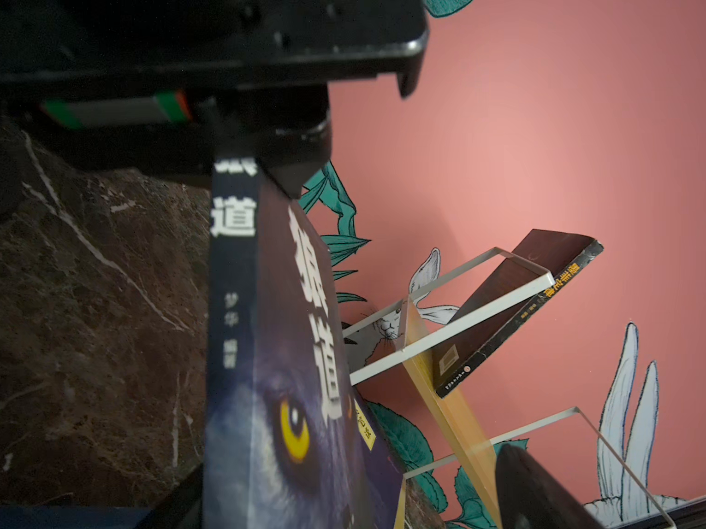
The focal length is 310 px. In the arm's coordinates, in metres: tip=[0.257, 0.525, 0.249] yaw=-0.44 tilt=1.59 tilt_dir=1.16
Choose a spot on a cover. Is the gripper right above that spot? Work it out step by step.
Cover: pixel (283, 382)
Spot straight below the gripper: (319, 488)
Error right in the image ≈ -0.033 m
Error up in the image ≈ 0.005 m
Image right, in the arm's axes = (cos(yaw), sin(yaw)) = (cos(-0.44), sin(-0.44)) = (0.905, -0.426)
Image up, in the arm's axes = (-sin(yaw), cos(yaw)) = (0.426, 0.905)
Move = error right × image right + error up × image up = -0.033 × (0.905, -0.426) + 0.005 × (0.426, 0.905) = (-0.028, 0.019) m
New position = tip + move = (0.257, 0.525) + (-0.028, 0.019) = (0.229, 0.544) m
Length of the move = √((-0.028)² + 0.019²) = 0.034 m
Lined up (within 0.02 m)? 0.034 ≥ 0.02, so no
